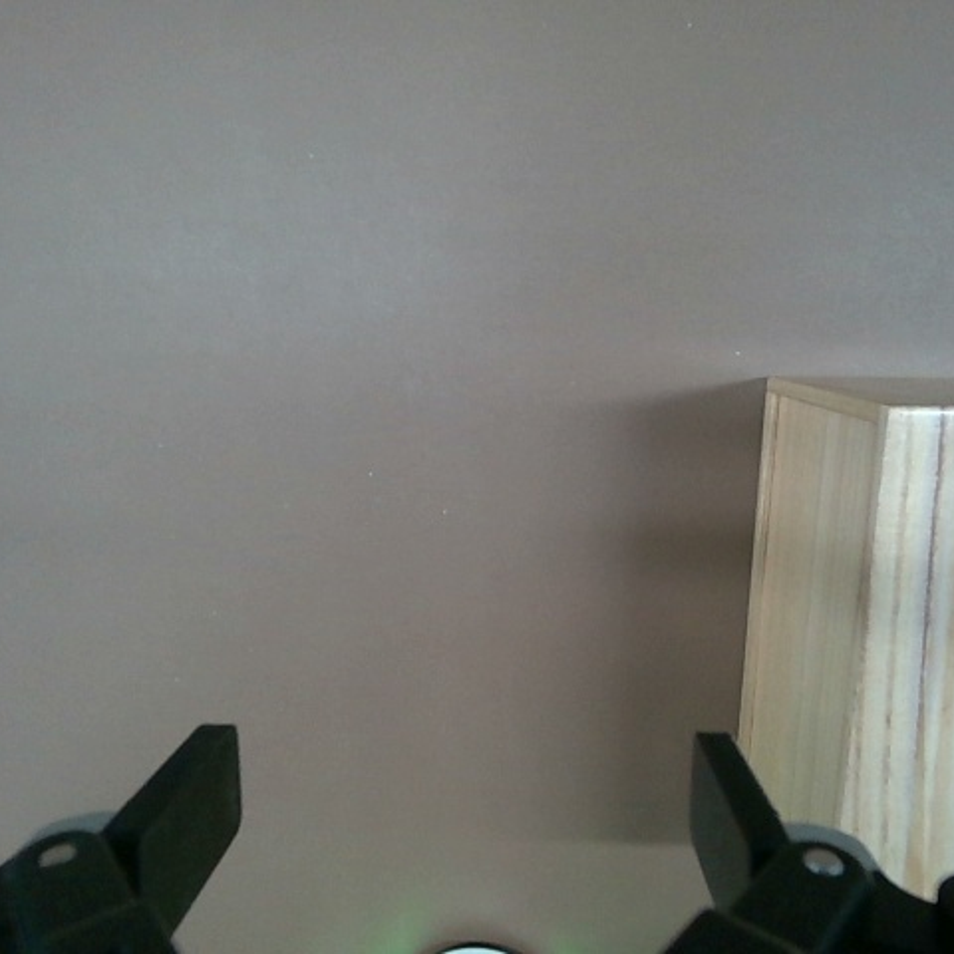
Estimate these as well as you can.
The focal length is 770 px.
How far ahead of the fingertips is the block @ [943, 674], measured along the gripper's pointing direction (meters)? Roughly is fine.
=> 0.24 m
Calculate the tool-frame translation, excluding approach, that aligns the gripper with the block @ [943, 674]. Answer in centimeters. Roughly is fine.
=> 24 cm right, then 6 cm down
